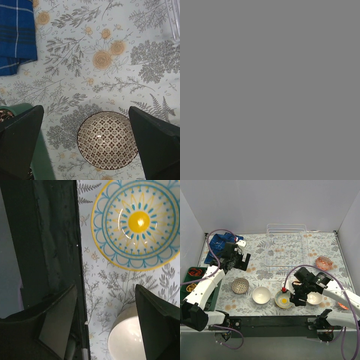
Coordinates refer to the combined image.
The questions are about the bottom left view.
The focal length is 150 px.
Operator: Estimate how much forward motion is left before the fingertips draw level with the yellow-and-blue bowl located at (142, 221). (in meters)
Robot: About 0.12 m, forward only.
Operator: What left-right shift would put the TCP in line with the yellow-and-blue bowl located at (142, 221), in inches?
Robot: Roughly 2 in to the right for the yellow-and-blue bowl located at (142, 221).
